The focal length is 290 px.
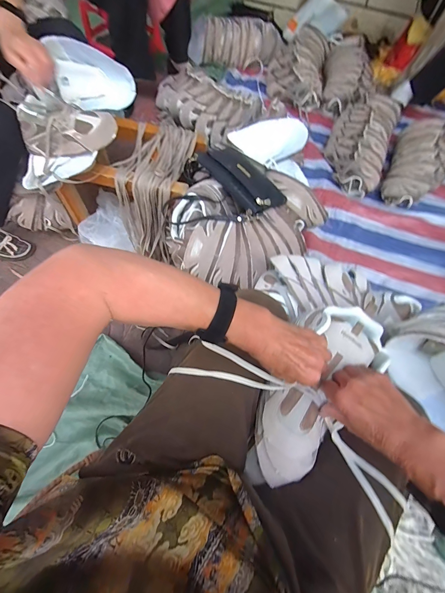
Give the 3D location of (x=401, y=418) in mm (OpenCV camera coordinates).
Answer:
(195, 133, 316)

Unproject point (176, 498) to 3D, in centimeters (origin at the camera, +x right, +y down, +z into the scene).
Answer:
(-4.4, 19.3, 27.8)

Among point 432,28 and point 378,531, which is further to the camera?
point 432,28

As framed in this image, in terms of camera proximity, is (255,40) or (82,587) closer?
(82,587)

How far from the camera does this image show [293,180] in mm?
752

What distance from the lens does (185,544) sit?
0.269 meters

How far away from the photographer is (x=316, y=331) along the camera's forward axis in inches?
16.32

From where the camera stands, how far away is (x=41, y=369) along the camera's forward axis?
0.637ft

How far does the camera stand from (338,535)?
362 mm

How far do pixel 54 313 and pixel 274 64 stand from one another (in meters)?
1.632

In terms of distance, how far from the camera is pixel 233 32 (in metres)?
1.320

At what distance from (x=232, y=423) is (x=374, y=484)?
19.6 centimetres

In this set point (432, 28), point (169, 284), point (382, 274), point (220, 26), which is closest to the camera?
point (169, 284)

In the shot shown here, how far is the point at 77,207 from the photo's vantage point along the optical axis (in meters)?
0.889

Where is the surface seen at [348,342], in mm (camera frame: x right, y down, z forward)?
(181, 66, 417)

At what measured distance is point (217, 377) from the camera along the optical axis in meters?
0.411

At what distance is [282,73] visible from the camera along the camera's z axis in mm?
1371

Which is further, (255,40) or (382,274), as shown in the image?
(255,40)

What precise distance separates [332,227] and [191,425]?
0.884 metres

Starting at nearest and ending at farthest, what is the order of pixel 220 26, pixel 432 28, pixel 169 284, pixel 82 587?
1. pixel 82 587
2. pixel 169 284
3. pixel 432 28
4. pixel 220 26

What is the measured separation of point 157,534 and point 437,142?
138.0cm

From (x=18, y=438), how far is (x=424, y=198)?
144.6 centimetres

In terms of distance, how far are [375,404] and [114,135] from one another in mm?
742
